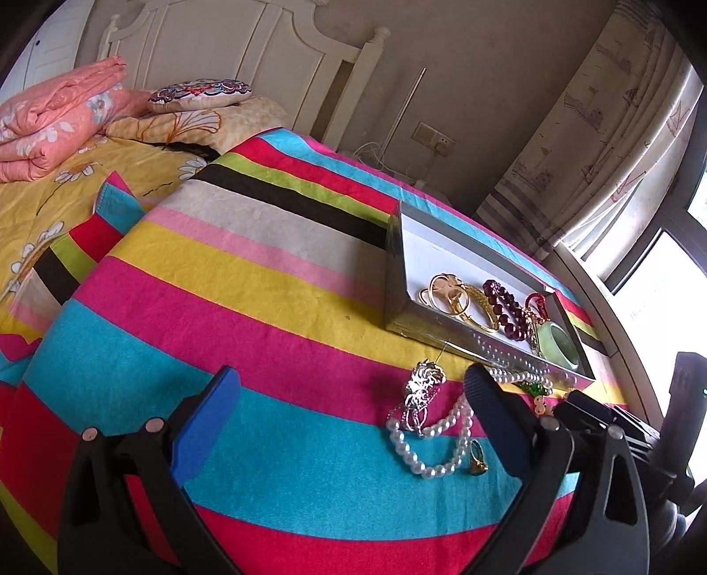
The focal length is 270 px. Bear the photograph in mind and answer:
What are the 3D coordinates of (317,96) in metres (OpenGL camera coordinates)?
(-0.135, 0.760, -0.861)

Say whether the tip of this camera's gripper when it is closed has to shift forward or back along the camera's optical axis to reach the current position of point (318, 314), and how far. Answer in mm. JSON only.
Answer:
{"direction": "forward", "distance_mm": 46}

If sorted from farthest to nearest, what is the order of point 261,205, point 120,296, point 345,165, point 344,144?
point 344,144 > point 345,165 > point 261,205 > point 120,296

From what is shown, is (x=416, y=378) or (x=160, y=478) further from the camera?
(x=416, y=378)

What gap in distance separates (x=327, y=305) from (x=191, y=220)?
13.0 centimetres

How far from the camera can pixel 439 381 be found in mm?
166

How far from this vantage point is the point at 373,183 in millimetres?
399

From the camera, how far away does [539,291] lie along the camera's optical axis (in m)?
0.346

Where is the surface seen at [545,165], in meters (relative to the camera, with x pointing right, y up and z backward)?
(0.669, 0.436, -0.695)

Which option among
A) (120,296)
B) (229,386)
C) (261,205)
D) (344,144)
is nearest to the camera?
(229,386)

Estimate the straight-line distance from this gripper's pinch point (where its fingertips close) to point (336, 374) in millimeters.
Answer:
25

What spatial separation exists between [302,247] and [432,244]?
0.171 metres

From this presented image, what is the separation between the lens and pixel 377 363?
0.548ft

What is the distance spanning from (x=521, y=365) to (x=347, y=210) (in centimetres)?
24.0

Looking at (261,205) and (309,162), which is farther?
(309,162)

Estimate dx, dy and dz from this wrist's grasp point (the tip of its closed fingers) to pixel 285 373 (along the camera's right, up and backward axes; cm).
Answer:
(-3.5, -1.0, -0.8)

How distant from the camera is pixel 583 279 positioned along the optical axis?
1.795 feet

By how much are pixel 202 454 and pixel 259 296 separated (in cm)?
11.2

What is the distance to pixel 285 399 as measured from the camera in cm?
12.8

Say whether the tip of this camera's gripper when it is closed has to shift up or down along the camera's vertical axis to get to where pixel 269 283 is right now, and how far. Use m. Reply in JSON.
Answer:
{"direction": "up", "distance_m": 0.040}

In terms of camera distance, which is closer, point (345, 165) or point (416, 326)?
point (416, 326)

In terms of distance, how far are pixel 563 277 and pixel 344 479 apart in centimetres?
81.2

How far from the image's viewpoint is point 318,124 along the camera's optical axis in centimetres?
94.6

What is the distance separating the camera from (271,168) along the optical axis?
0.994 ft

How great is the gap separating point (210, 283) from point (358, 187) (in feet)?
0.868

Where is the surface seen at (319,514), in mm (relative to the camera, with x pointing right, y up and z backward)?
(-15, -101, -92)

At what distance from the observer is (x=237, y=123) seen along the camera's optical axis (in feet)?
2.086
